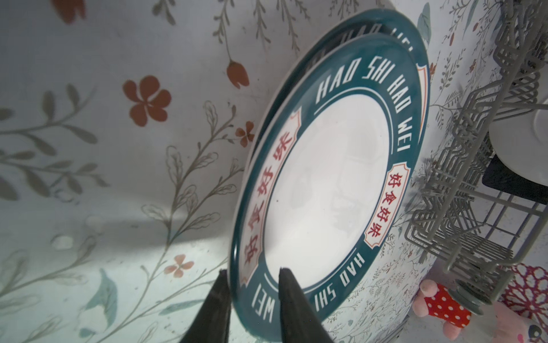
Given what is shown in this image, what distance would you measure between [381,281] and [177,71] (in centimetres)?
37.3

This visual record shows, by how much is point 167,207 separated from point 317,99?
79 mm

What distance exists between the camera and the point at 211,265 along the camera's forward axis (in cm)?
10.8

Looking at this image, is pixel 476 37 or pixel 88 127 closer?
pixel 88 127

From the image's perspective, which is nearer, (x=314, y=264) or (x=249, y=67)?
(x=249, y=67)

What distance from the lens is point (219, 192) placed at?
9.5 cm

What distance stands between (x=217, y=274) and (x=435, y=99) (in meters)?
0.245

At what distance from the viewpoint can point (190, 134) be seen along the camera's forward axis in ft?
0.262

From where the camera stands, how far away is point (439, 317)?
1.536 feet

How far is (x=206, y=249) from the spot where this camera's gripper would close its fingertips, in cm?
3.2

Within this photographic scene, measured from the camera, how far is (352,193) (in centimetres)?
15.0

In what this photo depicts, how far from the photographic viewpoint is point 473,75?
213 mm

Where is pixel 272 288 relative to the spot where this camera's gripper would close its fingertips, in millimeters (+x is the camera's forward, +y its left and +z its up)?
(15, -6, -13)

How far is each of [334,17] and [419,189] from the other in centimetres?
23.7

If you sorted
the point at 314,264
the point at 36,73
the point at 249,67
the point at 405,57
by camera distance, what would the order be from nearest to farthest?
1. the point at 36,73
2. the point at 249,67
3. the point at 405,57
4. the point at 314,264

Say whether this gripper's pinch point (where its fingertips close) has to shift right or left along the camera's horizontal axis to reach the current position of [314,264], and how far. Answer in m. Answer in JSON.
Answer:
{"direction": "right", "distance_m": 0.040}

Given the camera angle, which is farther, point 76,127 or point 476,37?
point 476,37

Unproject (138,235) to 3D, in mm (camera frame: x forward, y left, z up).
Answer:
(82, 53, -26)

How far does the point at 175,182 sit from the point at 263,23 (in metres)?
0.074

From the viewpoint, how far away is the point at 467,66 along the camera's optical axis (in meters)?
0.199

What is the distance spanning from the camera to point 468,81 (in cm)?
21.2

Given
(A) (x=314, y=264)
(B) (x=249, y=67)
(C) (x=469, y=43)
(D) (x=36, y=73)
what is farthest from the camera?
(C) (x=469, y=43)

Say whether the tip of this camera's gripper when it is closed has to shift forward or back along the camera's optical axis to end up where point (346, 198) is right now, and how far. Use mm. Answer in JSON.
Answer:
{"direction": "forward", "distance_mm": 52}

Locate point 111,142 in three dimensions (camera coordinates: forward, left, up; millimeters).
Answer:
(68, 53, 9)

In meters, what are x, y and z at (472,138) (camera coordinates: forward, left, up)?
(0.258, -0.286, 0.040)

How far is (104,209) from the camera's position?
0.073 metres

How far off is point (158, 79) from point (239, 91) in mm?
31
